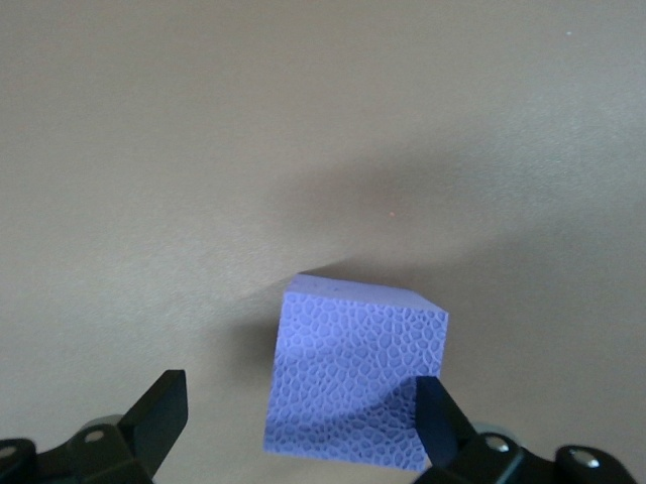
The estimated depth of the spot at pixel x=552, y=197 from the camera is 20 cm.
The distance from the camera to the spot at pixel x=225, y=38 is 20 cm.
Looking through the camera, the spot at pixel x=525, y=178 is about 20 cm away.
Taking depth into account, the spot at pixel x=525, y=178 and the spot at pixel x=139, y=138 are 20 cm apart.
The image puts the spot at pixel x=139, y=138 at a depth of 20 cm.
